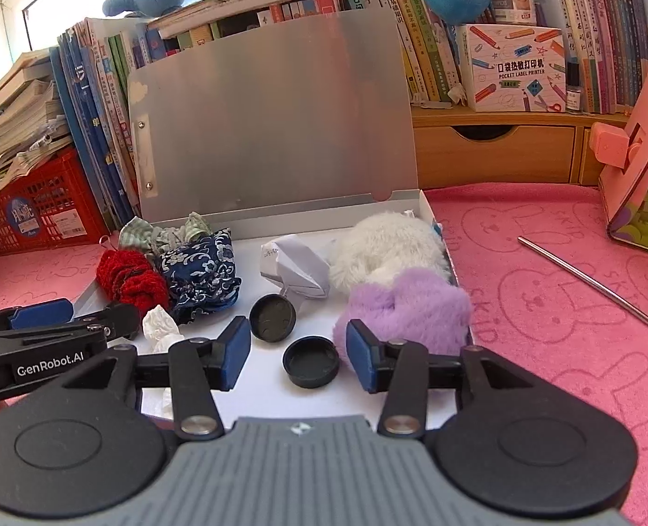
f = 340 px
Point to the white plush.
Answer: (x=385, y=248)
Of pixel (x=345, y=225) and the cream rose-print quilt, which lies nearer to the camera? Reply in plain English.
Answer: This image doesn't seem to have a cream rose-print quilt in it.
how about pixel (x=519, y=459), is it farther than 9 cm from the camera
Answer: nope
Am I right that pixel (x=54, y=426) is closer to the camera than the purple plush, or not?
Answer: yep
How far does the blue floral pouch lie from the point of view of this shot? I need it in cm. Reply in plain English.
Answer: Looks like 26.1 cm.
